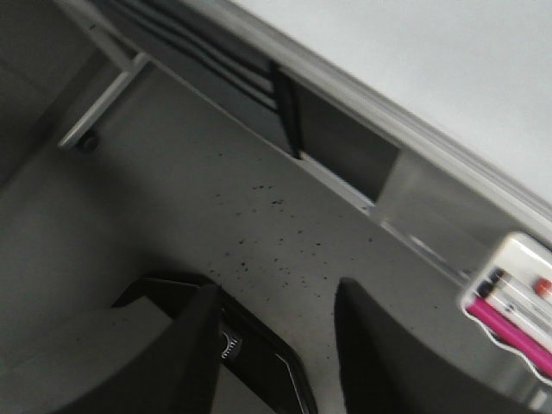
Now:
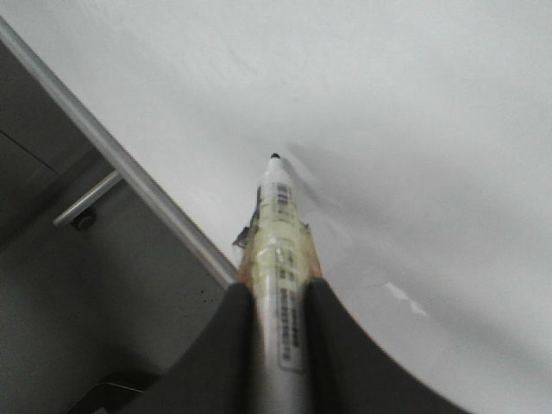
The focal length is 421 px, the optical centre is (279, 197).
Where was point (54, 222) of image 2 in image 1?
[60, 146]
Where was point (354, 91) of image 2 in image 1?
out of view
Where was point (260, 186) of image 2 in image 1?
out of view
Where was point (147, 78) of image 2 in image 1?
out of view
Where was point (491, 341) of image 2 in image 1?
out of view
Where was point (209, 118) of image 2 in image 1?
out of view
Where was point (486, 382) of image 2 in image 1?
[540, 20]
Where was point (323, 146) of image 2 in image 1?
out of view
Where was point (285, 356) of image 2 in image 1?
out of view
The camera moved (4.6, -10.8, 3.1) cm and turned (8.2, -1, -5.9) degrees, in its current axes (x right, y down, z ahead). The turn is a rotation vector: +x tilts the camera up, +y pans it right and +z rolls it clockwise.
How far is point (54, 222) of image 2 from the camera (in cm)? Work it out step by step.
Match in image 1: (60, 146)
Lens distortion: small
With the camera's turn undone = (60, 146) rotated by (-8.2, 1, 5.9) degrees = (75, 185)
Disparity in y = 185 - 222 = -37 px
Pixels from centre = 185 - 197 = -12 px
Depth = (focal length × move down - pixels from centre × move ahead) / disparity = (421 × (-10.8) - (-12) × 3.1) / (-37) = (-4546.8 - (-37.2)) / (-37) = -4509.6 / (-37) = 121.9 cm
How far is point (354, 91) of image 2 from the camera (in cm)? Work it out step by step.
Match in image 1: out of view, so can't triangulate
Depth ≈ 15.3 cm
